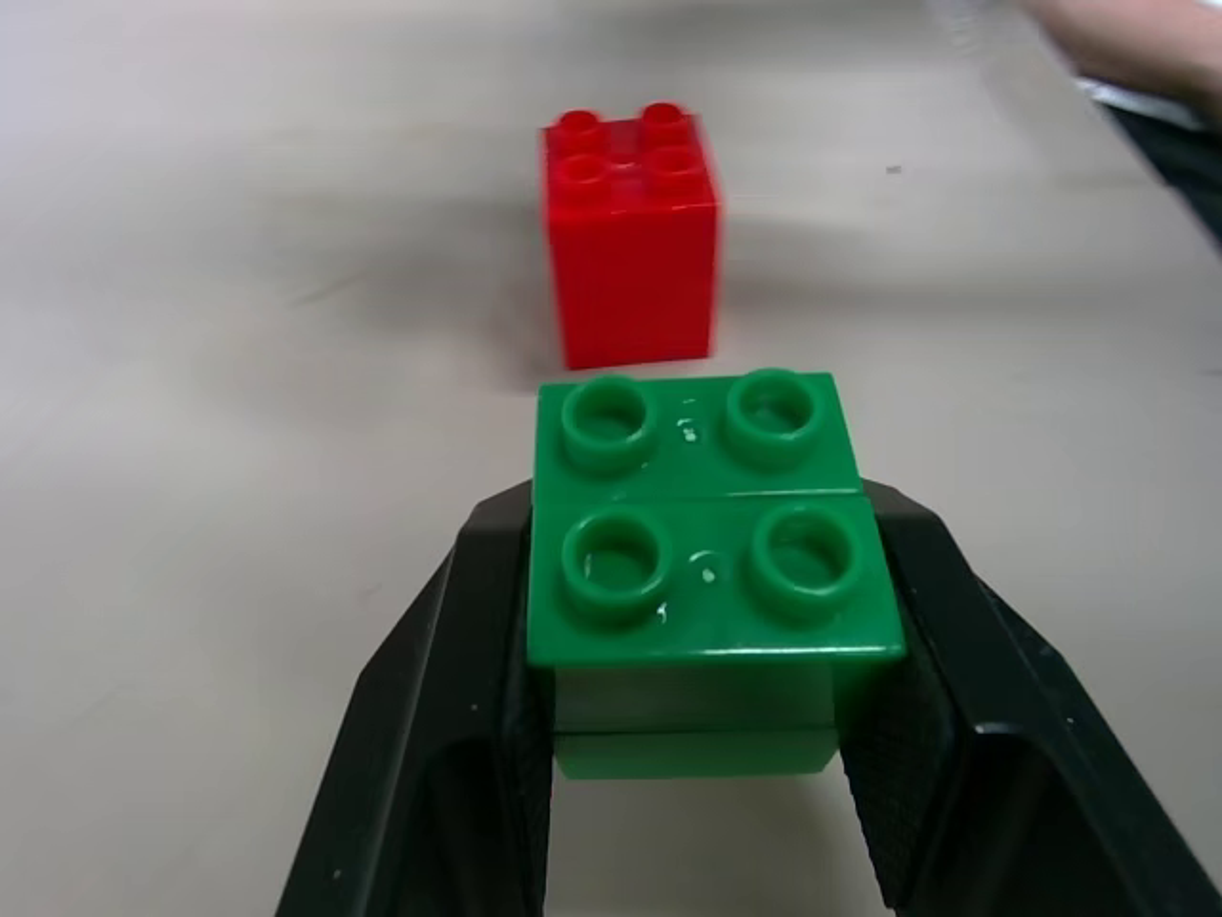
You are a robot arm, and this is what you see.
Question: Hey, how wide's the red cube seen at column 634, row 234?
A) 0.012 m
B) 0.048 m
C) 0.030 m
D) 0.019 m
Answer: C)

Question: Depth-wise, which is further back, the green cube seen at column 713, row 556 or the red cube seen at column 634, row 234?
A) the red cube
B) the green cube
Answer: A)

